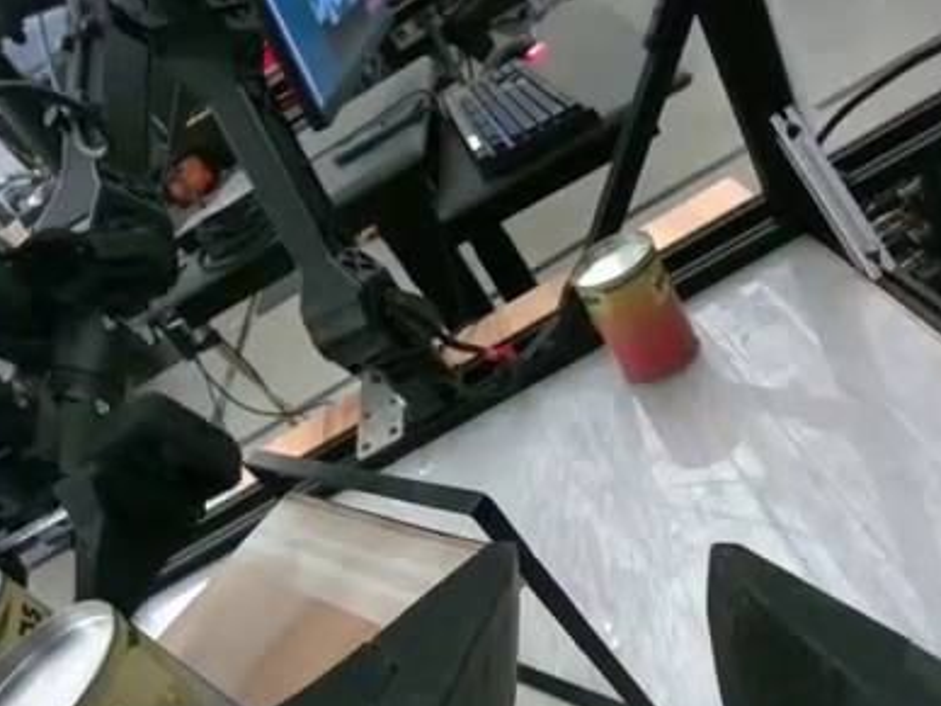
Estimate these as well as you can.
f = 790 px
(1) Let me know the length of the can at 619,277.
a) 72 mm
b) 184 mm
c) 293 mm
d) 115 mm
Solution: d
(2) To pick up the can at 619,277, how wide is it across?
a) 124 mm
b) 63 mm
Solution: b
